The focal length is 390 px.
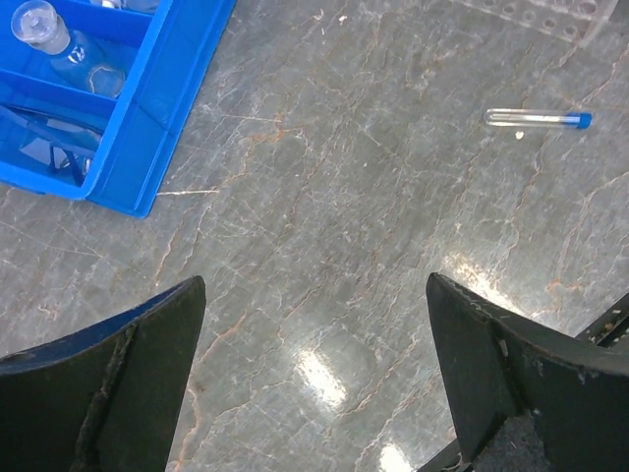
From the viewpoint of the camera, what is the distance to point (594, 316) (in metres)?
0.300

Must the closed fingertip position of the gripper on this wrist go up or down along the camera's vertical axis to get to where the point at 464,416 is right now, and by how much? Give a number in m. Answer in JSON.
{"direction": "down", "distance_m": 0.034}

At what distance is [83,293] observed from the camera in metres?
0.362

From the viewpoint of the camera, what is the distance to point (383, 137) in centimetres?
35.1

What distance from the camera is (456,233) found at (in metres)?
0.326

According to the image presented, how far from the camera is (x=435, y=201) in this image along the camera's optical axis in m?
0.334

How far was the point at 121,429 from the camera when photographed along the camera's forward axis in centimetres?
8.7

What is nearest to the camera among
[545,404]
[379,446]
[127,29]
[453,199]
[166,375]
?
[545,404]

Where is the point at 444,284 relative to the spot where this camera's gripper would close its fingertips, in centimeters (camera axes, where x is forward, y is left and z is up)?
(-1.8, -4.4, 0.2)

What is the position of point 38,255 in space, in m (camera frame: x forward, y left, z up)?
(0.376, 0.277, -0.018)

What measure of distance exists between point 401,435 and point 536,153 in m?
0.260

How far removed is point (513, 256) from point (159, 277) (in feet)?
1.020

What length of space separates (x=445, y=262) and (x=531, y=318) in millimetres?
79

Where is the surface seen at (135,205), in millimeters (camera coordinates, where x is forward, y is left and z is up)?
(349, 169, 29)

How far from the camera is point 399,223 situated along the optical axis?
0.334 meters

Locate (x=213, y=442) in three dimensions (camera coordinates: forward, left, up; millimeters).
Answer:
(320, 89, -172)

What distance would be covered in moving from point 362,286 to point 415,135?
144mm

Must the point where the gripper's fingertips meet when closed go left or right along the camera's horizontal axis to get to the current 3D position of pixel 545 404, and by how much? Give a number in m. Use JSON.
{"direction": "right", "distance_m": 0.044}

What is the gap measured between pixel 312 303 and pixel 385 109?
18.9 centimetres

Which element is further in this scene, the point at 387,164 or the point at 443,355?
the point at 387,164

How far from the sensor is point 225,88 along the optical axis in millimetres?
383

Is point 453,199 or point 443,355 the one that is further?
point 453,199

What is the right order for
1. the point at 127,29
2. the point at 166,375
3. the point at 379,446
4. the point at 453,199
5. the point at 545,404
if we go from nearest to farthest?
the point at 545,404 < the point at 166,375 < the point at 379,446 < the point at 453,199 < the point at 127,29

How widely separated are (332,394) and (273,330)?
0.236 feet

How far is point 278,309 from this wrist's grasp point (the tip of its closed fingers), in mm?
193

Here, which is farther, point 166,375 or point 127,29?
point 127,29

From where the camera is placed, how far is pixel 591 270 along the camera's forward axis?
0.307 meters
